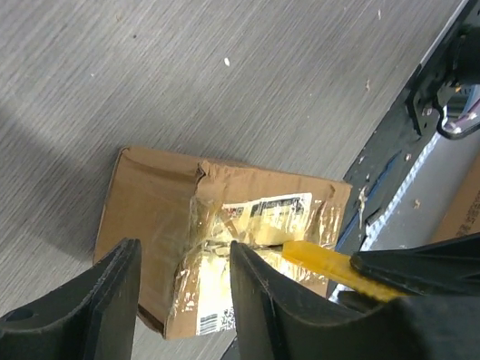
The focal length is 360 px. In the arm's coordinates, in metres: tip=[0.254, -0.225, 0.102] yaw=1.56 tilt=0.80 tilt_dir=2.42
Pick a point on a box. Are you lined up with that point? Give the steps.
Box: at (186, 205)
Spot straight below the gripper: (178, 243)
Gap right in the picture ≈ 0.002 m
Gap up in the picture ≈ 0.017 m
Picture right, in the arm's axes = (cos(yaw), sin(yaw)) = (cos(1.56), sin(1.56)) = (0.011, 1.000)
Picture up, in the arm's axes = (-sin(yaw), cos(yaw)) = (-1.000, 0.011)
Move = gap right × picture right + gap up × picture up = 0.002 × (0.011, 1.000) + 0.017 × (-1.000, 0.011) = (-0.017, 0.002) m
New position = tip + move = (0.254, -0.225) + (-0.017, 0.002) = (0.237, -0.223) m
Length of the move = √((-0.017)² + 0.002²) = 0.017 m
Lined up (within 0.02 m)? 0.017 < 0.02, so yes
